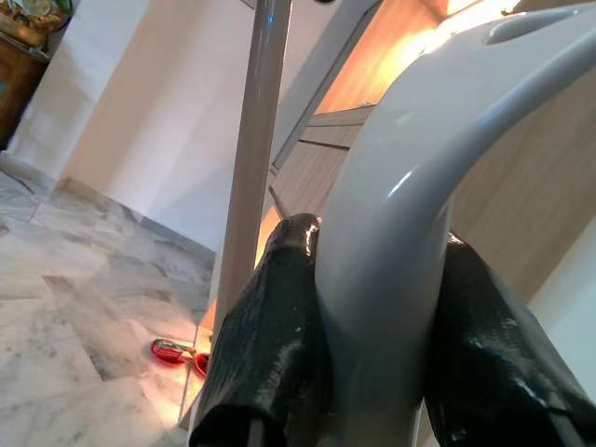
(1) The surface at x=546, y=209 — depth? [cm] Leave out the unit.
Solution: 84.8
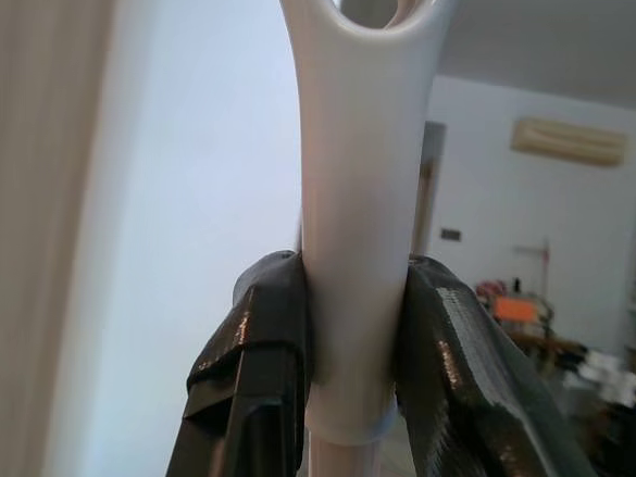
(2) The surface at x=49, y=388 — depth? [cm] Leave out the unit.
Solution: 89.3
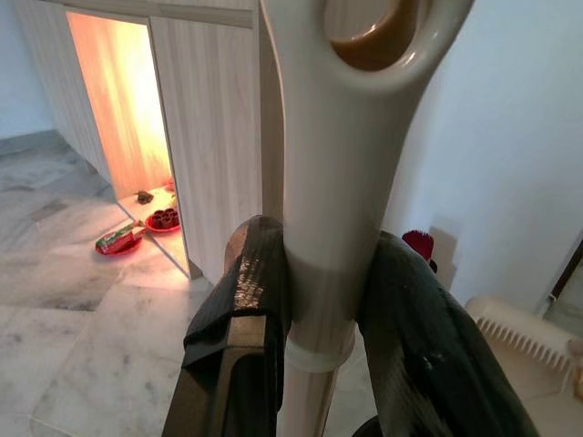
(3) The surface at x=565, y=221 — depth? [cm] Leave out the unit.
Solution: 79.3
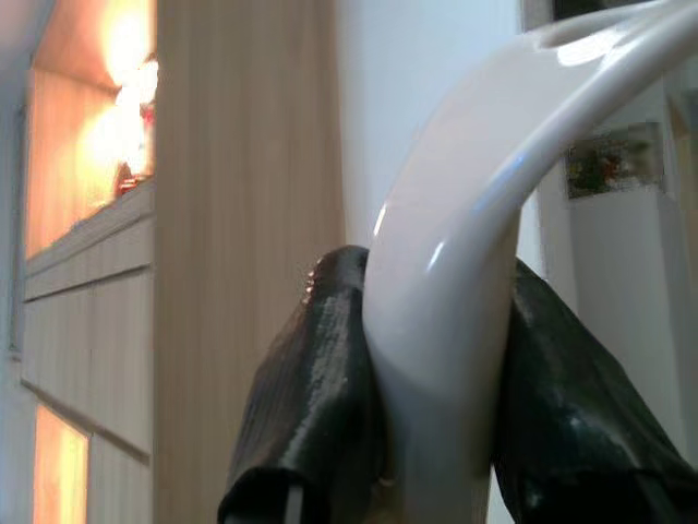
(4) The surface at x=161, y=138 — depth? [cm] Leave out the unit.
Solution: 78.9
